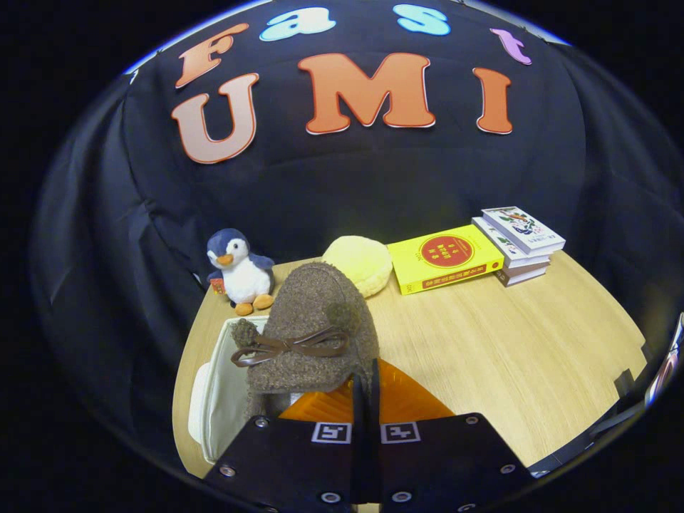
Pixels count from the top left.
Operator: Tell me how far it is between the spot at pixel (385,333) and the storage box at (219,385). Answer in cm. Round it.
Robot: Somewhere around 32 cm.
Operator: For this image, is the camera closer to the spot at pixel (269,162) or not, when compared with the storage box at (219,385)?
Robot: no
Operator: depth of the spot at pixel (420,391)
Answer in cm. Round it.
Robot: The camera is 9 cm from the spot at pixel (420,391).
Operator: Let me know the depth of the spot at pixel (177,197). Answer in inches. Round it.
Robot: Looks like 26 in.
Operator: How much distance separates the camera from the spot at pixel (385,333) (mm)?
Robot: It's 428 mm away.
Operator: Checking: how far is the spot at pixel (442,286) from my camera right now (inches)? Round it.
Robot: Roughly 20 in.
